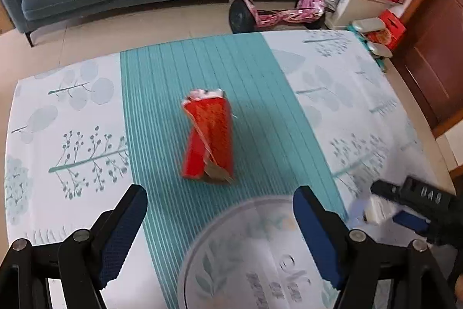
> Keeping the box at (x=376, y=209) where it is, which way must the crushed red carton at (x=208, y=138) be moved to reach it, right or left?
Right
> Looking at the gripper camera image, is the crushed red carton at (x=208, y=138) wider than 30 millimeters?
Yes
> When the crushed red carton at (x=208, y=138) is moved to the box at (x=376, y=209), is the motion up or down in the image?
Down
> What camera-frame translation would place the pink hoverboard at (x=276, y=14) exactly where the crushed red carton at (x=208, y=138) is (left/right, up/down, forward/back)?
353 millimeters left, 681 millimeters down and 1098 millimeters back
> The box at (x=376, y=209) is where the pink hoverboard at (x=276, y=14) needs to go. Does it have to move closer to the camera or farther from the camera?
Closer
